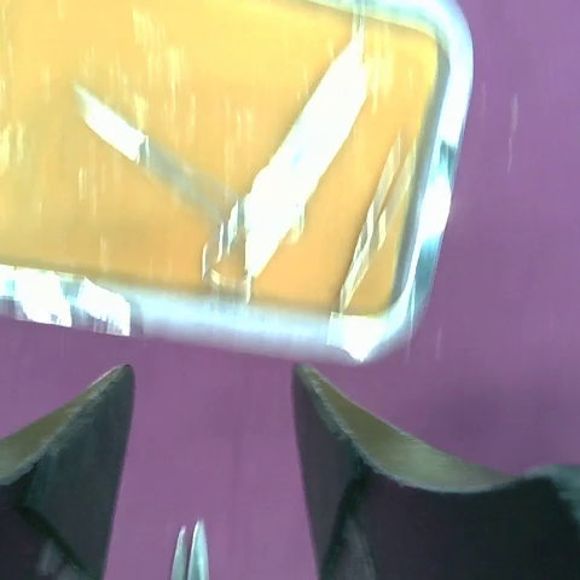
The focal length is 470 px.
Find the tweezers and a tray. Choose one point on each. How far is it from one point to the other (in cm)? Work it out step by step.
Tweezers: at (190, 561), depth: about 27.0 cm
Tray: at (225, 174), depth: about 24.4 cm
Difference in the image plane: about 21.7 cm
Depth difference = 27.0 - 24.4 = 2.6 cm
Total distance = sqrt(difference in the image plane^2 + depth difference^2) = sqrt(21.7^2 + 2.6^2) = 21.9 cm
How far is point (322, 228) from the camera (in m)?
0.254
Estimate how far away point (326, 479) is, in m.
0.099
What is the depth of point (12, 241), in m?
0.235
